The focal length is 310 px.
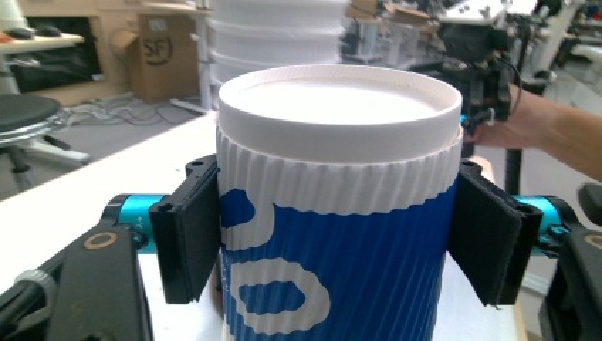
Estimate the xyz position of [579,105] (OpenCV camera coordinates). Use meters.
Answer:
(2.366, -0.547, 2.596)

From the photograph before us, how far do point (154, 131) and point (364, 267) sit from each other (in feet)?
7.25

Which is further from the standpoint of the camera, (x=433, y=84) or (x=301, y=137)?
(x=433, y=84)

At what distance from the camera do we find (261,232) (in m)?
0.07

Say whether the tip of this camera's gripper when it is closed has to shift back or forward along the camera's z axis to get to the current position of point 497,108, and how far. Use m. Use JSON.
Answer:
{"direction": "forward", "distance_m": 0.140}

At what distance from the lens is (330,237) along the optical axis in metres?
0.07

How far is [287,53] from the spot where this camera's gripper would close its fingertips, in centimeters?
8.2

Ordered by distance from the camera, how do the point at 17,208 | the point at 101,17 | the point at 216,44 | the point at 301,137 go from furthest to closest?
the point at 101,17
the point at 17,208
the point at 216,44
the point at 301,137

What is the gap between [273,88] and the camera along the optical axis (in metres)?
0.09

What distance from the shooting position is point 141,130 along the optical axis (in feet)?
6.64

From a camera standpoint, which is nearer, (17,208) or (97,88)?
(17,208)

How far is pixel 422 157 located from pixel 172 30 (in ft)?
8.86

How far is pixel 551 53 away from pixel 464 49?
2.97 m

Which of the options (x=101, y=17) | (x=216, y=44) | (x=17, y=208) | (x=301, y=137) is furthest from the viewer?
(x=101, y=17)

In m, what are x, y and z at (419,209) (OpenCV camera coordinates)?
(0.026, 0.009, 0.068)

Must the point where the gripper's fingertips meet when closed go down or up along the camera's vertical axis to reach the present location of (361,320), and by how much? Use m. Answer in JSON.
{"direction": "down", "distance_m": 0.028}

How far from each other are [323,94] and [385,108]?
0.061 feet

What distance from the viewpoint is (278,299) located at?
0.07 meters

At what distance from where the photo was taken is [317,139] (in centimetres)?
6.0

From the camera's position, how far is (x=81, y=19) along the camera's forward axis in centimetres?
220.1

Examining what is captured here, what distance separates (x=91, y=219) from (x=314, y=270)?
369 millimetres

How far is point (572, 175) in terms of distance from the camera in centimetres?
196.4

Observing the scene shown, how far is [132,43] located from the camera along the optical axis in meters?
2.28

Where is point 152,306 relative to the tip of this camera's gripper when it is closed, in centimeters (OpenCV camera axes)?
(-13.6, 10.8, 14.7)

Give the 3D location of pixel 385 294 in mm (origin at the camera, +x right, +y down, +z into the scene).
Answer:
(19, 29, 71)

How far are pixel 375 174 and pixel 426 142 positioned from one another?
13 millimetres
